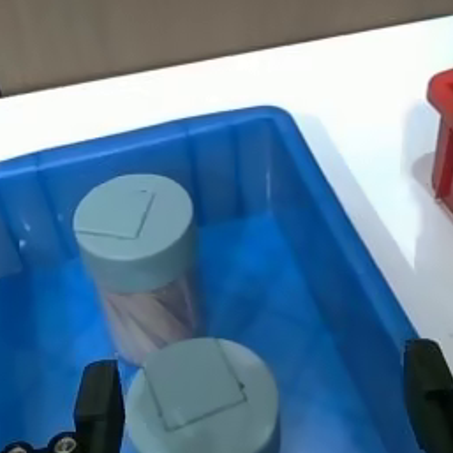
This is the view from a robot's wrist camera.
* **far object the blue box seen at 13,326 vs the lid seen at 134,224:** the blue box
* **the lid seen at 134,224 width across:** 4.6 cm
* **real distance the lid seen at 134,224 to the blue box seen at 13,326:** 11.0 cm
